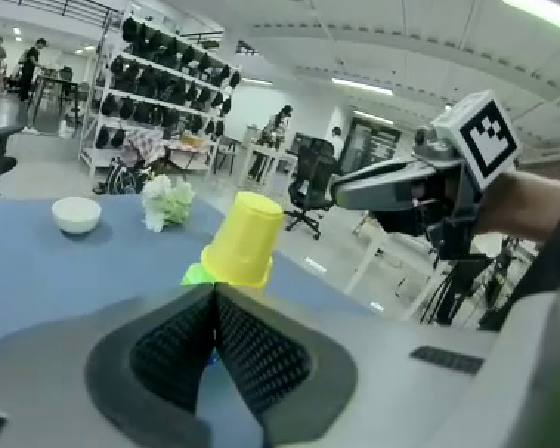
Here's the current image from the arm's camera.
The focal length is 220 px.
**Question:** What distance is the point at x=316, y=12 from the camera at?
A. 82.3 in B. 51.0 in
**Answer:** A.

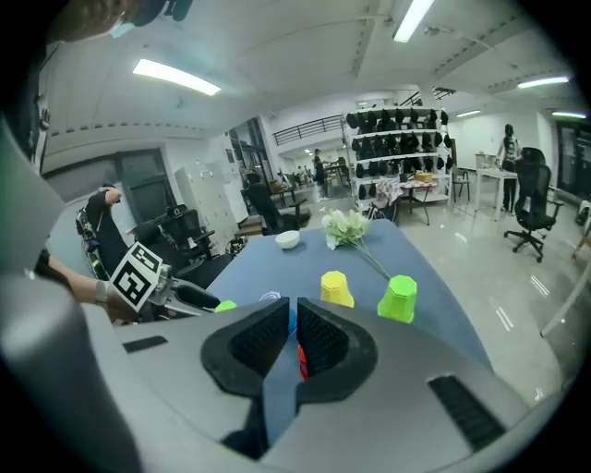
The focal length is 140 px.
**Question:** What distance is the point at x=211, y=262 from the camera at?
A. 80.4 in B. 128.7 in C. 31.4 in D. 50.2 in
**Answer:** D.

